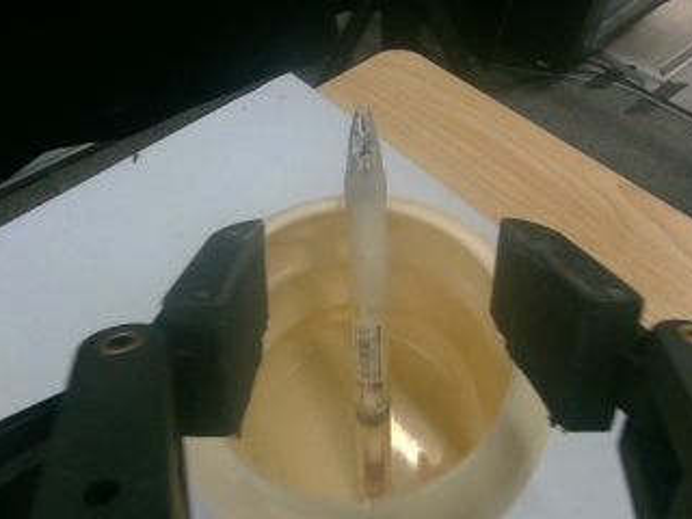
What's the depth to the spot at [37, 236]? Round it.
It's about 27 cm away.
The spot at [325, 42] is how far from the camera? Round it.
The camera is 144 cm from the spot at [325, 42].
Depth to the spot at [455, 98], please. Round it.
Approximately 35 cm.
